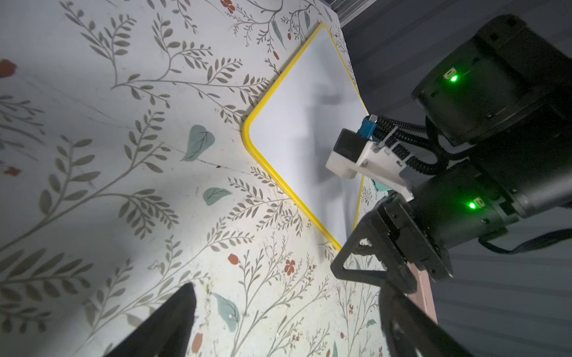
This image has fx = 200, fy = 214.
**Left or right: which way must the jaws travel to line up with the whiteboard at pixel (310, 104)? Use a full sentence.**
For alignment with the whiteboard at pixel (310, 104), the direction of travel is right.

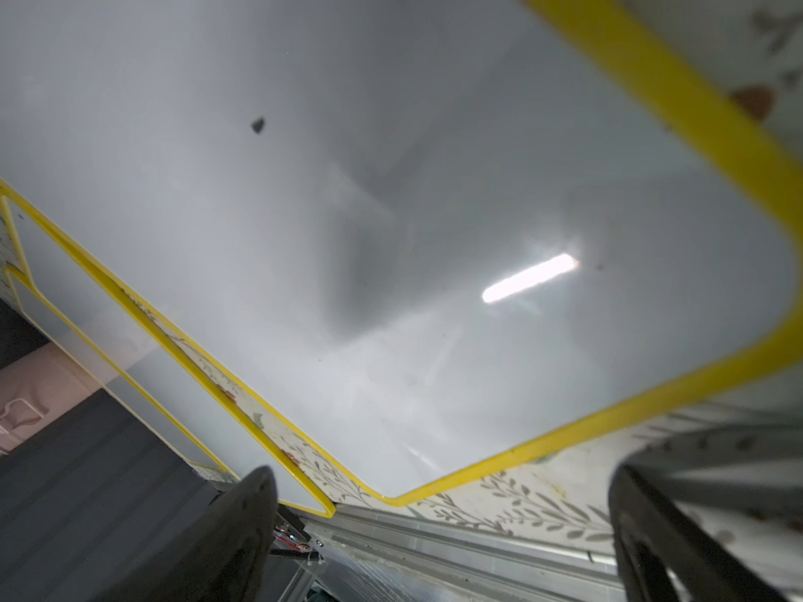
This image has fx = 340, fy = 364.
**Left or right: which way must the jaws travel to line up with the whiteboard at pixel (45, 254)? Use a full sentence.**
For alignment with the whiteboard at pixel (45, 254), the direction of travel is left.

